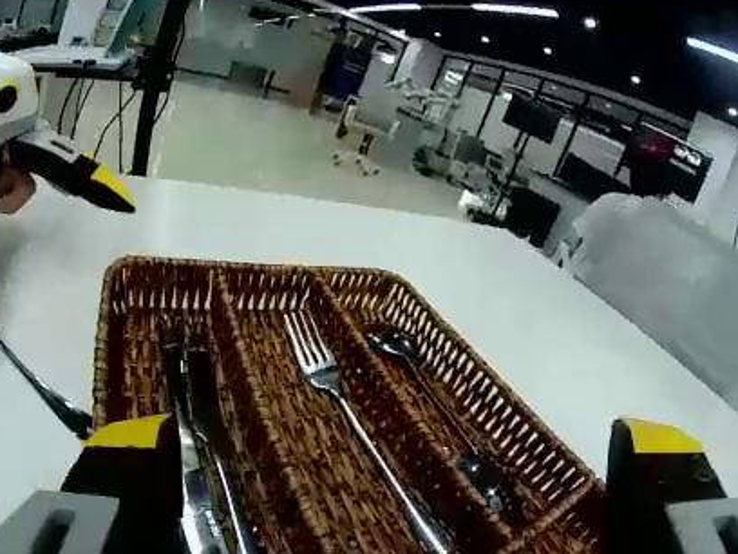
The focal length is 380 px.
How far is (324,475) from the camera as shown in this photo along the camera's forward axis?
0.199 metres

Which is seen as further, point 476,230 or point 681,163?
point 681,163

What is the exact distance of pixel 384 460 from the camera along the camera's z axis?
217 mm

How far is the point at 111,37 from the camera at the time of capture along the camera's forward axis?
1.244 feet

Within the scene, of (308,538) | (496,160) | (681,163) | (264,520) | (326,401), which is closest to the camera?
(308,538)

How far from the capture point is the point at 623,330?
0.574m

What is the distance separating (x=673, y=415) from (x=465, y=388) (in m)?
0.355

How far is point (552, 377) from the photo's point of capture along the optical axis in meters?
0.378

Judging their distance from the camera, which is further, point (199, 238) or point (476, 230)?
point (476, 230)

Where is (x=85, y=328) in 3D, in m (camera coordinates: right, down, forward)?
(-0.209, 0.042, 0.225)

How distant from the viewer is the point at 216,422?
0.206 metres

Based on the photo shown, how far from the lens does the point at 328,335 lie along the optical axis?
29.1 cm

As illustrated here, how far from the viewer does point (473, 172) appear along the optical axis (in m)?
5.026

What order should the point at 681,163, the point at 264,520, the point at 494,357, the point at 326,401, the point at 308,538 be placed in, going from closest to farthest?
1. the point at 308,538
2. the point at 264,520
3. the point at 326,401
4. the point at 494,357
5. the point at 681,163

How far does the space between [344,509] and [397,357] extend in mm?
147

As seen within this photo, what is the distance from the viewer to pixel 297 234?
48.8 cm

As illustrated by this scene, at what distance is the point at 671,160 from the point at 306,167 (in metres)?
3.195

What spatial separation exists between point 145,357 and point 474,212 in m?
4.351

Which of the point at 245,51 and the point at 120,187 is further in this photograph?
the point at 245,51

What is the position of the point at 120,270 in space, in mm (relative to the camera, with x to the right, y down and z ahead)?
(-173, -2, 226)

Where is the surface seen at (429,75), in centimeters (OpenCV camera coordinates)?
(90.7, -309.1, 525.4)

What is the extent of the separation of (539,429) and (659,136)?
2891 millimetres

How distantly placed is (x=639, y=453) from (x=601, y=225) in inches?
60.26
